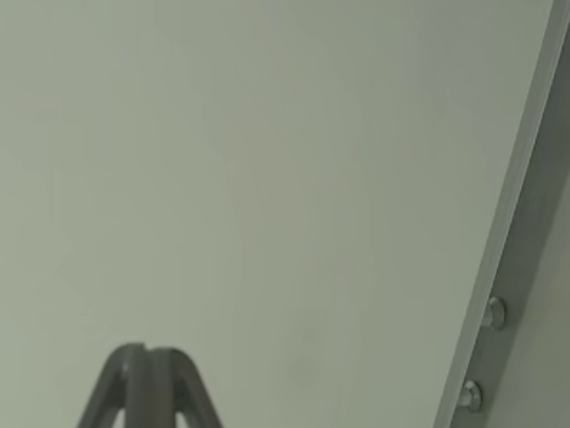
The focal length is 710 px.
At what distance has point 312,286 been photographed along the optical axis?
2.393 ft

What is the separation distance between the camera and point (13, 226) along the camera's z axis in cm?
61.9

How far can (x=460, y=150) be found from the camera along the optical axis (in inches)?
28.23

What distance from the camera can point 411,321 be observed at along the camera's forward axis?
2.543 ft

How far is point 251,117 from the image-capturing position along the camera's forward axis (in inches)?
25.60

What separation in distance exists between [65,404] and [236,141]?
321mm

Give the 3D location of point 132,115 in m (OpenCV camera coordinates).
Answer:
(-0.132, -0.087, 0.620)

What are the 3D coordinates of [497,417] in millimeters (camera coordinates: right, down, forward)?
(245, 239, 866)

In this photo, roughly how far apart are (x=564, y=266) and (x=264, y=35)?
1.276 ft

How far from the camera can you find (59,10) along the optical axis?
0.573 metres

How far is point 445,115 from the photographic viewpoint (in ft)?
2.295

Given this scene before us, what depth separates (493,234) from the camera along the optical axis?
0.761 meters

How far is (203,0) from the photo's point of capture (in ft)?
1.984

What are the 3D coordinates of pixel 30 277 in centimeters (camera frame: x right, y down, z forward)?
(-23.9, 5.9, 64.0)

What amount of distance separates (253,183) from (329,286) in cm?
14.1
